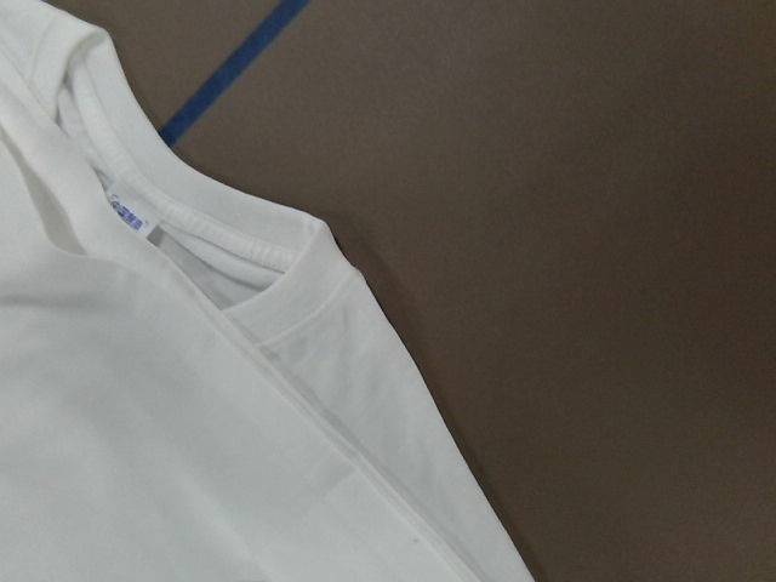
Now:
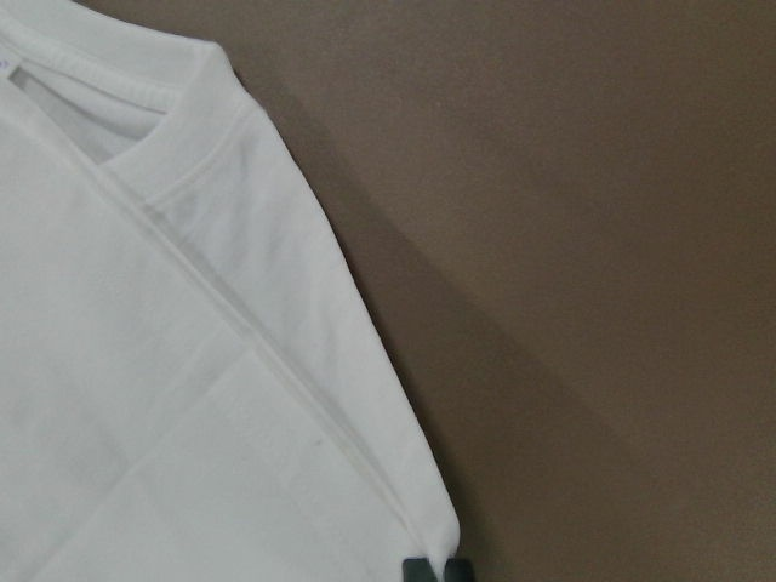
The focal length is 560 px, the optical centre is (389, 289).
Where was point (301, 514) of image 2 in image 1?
out of view
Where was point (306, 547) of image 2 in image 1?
out of view
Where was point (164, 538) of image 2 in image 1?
out of view
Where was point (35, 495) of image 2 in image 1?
out of view
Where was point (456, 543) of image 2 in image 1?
out of view
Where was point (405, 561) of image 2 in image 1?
out of view
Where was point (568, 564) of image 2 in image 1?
out of view
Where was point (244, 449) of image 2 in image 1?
out of view
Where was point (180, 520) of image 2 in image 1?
out of view
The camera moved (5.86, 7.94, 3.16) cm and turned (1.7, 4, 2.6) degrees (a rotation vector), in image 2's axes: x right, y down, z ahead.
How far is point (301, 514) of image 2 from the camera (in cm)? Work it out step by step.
Match in image 1: out of view, so can't triangulate
Depth ≈ 18.4 cm
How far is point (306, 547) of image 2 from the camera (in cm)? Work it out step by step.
Match in image 1: out of view, so can't triangulate
Depth ≈ 18.3 cm
